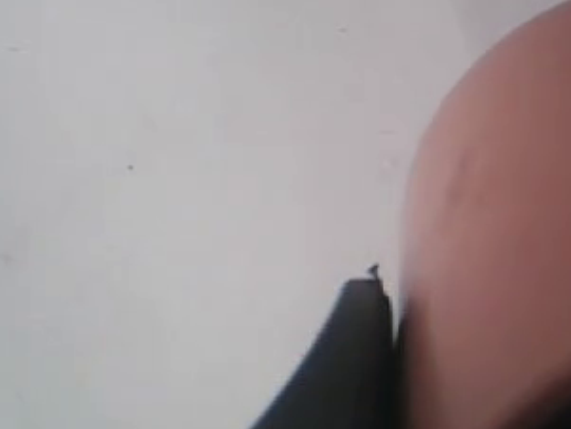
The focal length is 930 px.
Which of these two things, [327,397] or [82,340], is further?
[82,340]

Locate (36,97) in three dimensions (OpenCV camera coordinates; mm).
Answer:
(-52, -25, 205)

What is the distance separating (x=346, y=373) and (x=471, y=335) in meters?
0.013

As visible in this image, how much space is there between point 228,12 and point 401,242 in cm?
6.0

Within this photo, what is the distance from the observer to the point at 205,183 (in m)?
0.209

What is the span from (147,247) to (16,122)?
3.9cm

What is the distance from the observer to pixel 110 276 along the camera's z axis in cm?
21.9

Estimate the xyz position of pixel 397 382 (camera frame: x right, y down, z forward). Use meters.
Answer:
(0.011, 0.017, 0.097)

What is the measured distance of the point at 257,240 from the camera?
214 mm

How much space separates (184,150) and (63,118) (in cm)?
2.6

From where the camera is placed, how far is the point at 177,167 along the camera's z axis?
0.208 metres

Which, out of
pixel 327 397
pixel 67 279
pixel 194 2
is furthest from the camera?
pixel 67 279

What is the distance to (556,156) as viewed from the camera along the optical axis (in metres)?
0.100

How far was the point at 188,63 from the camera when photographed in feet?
0.655

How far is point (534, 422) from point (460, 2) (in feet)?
0.411

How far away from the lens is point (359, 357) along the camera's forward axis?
96 millimetres

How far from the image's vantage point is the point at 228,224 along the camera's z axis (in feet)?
0.697

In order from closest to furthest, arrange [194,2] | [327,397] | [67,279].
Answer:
[327,397] → [194,2] → [67,279]

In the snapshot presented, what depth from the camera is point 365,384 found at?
0.092m

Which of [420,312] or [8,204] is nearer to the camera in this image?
[420,312]

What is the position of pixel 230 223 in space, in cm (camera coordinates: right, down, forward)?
(-1.2, 0.2, 21.2)

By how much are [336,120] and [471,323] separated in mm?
114

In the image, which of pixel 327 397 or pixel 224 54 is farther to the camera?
pixel 224 54
